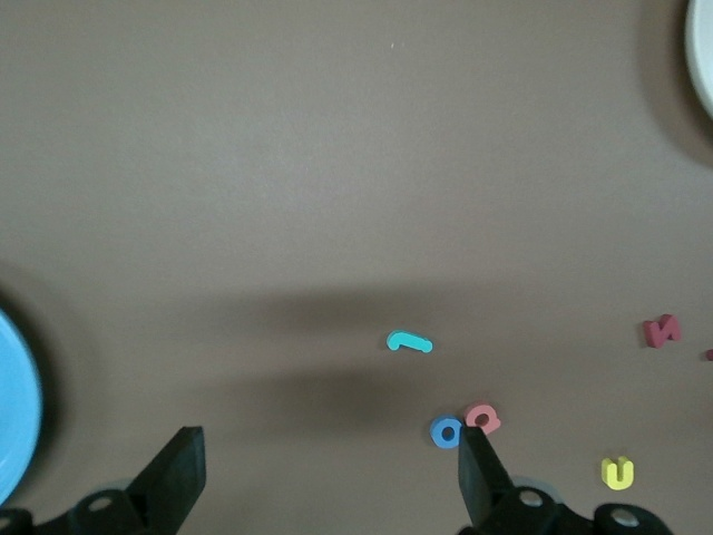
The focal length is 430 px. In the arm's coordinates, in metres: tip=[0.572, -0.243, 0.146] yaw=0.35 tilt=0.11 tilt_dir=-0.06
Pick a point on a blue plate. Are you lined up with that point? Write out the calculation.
Blue plate: at (20, 390)
Spot straight below the gripper: (323, 330)
Gap right in the picture ≈ -0.201 m
Gap up in the picture ≈ -0.027 m
Picture right, in the arm's axes = (cos(yaw), sin(yaw)) = (cos(0.35), sin(0.35)) = (0.939, 0.343)
Picture up, in the arm's axes = (-sin(yaw), cos(yaw)) = (-0.343, 0.939)
Move = gap right · picture right + gap up · picture up = -0.201 · (0.939, 0.343) + (-0.027) · (-0.343, 0.939) = (-0.179, -0.094) m
New position = tip + move = (0.572, -0.243) + (-0.179, -0.094) = (0.393, -0.337) m
Distance to move = √((-0.179)² + (-0.094)²) = 0.202 m
Lined up (within 0.02 m)? 0.202 ≥ 0.02, so no
